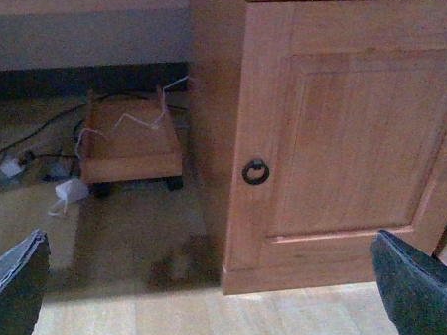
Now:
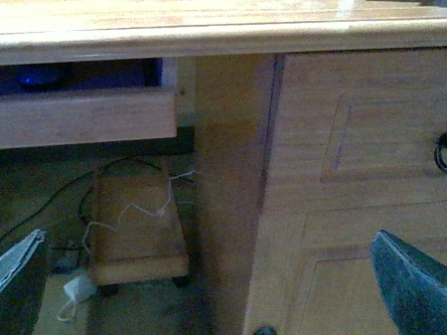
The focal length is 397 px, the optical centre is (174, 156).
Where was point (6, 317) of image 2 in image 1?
on the gripper
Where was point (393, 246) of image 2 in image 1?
on the gripper
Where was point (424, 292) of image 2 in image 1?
on the gripper
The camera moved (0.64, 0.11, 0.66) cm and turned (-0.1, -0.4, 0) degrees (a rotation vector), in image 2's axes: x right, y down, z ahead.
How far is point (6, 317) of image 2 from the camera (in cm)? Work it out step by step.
Same point in image 1: it moves with the camera, so can't triangulate
Estimated depth ≈ 7.9 cm
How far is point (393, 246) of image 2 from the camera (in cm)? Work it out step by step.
Same point in image 1: it moves with the camera, so can't triangulate
Estimated depth ≈ 9.3 cm
